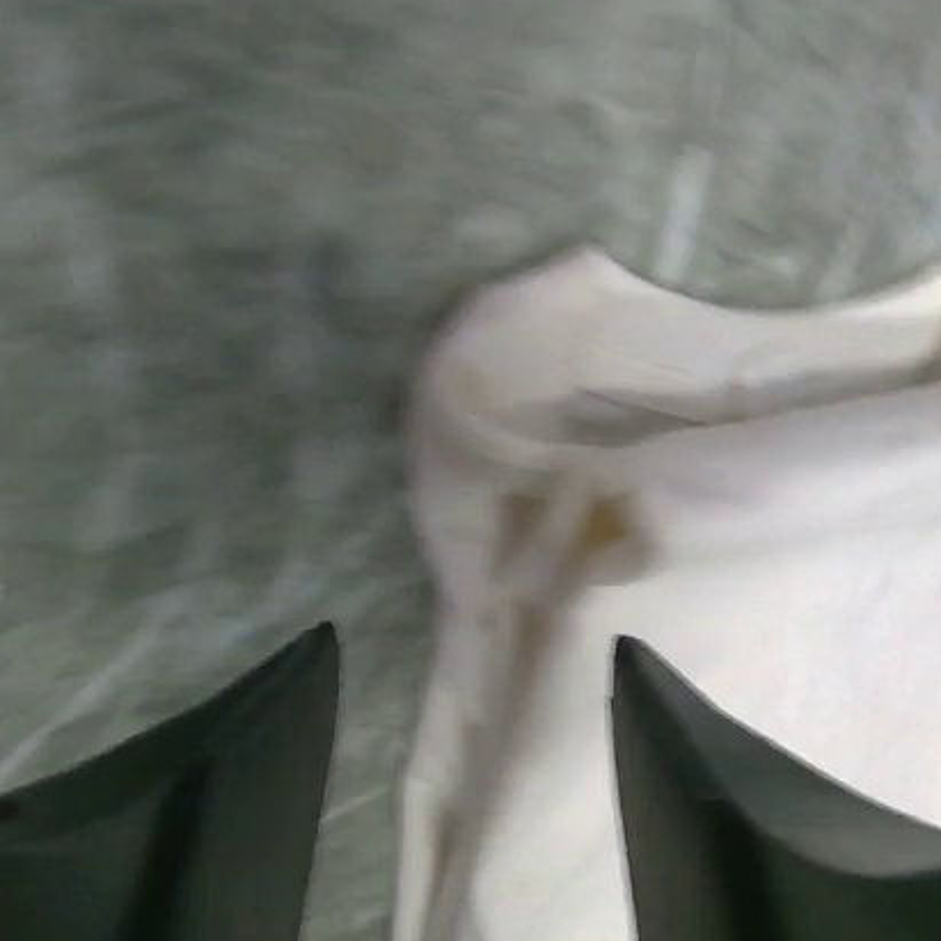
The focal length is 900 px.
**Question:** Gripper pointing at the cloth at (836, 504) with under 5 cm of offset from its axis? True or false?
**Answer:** False.

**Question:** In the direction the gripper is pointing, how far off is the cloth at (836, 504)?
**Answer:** 0.050 m.

